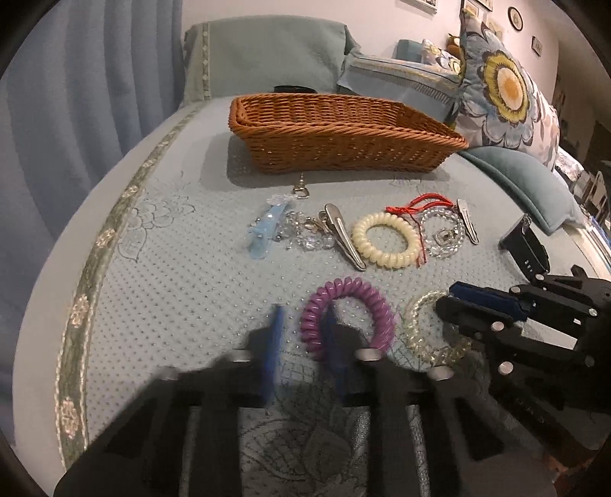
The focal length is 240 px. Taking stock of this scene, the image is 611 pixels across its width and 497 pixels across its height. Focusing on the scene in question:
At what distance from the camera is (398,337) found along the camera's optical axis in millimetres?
119

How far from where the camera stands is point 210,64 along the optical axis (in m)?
0.742

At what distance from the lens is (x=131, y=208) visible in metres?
0.198

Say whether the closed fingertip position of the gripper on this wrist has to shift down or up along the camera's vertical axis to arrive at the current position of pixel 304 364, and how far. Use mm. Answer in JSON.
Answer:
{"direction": "down", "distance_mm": 21}

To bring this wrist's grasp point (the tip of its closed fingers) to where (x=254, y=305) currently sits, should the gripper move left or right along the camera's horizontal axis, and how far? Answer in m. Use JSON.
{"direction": "left", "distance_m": 0.028}

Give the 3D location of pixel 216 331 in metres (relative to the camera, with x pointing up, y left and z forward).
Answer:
(-0.042, 0.048, 0.117)

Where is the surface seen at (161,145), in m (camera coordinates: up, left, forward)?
(0.192, 0.256, 0.330)

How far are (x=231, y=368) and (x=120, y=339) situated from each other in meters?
0.099

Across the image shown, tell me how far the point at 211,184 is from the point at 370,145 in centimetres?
16.6

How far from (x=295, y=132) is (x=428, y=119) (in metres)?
0.243

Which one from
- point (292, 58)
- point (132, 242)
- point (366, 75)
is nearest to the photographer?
point (132, 242)

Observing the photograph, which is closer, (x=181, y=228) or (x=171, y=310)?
(x=171, y=310)

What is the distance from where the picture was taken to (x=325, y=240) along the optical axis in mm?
167

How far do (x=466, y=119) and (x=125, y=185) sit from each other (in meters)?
0.641

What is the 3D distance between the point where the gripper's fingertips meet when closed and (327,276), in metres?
0.029

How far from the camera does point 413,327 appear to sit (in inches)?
4.87

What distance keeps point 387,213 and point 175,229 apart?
0.176 metres

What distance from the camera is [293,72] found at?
85.2 centimetres

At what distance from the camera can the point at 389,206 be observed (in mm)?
197

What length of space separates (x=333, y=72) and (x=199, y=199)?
109.5 cm

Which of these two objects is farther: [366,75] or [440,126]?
[366,75]

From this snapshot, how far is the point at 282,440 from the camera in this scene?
8.1 cm

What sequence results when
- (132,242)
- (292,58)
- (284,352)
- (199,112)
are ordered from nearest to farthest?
1. (284,352)
2. (132,242)
3. (199,112)
4. (292,58)

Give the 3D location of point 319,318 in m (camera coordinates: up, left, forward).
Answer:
(-0.035, -0.008, 0.122)

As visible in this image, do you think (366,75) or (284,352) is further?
(366,75)

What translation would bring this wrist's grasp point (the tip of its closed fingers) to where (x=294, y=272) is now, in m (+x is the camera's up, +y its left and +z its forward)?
(0.023, 0.006, 0.017)

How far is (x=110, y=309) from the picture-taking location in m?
0.118
